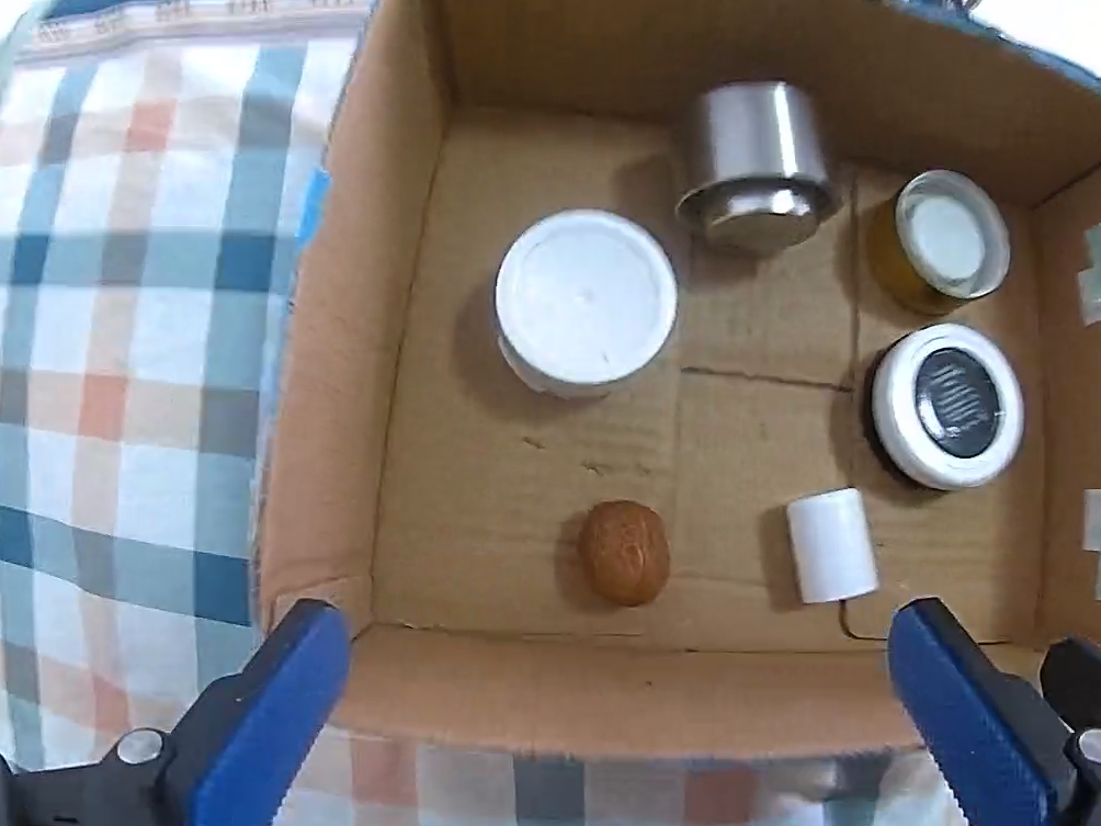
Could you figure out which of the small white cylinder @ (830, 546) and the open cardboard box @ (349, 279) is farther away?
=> the small white cylinder
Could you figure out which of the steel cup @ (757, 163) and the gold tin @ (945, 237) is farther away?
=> the gold tin
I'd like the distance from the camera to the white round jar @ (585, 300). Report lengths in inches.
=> approx. 9.7in
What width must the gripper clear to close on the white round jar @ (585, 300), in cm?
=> approx. 6.8cm
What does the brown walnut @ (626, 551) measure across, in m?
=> approx. 0.036m
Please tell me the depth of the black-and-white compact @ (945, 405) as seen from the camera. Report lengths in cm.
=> approx. 26.7cm
